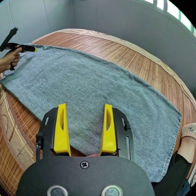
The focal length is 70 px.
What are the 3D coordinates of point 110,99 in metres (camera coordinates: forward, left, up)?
(0.165, -0.029, -0.003)

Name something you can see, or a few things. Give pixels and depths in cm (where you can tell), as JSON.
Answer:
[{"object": "jeans", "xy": [90, 84], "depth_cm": 18.5}, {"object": "mat", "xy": [128, 55]}]

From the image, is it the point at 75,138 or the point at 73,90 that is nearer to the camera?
the point at 75,138

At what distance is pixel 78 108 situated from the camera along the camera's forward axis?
148 millimetres

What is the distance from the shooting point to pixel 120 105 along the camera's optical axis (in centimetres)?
15.9

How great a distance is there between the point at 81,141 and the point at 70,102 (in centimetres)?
8.4

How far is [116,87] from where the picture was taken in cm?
18.2

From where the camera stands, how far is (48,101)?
0.153 meters

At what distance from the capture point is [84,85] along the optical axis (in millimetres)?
181

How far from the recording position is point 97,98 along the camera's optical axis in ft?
0.540

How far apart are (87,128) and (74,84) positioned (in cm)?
11.2

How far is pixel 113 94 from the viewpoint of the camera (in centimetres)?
17.2

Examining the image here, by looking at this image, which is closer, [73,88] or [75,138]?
[75,138]

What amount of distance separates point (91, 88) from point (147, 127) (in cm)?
15.8

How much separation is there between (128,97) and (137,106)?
0.095ft

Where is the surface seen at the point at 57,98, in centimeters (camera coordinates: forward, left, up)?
(15.9, 9.5, 0.2)

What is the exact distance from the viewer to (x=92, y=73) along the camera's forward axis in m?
0.206
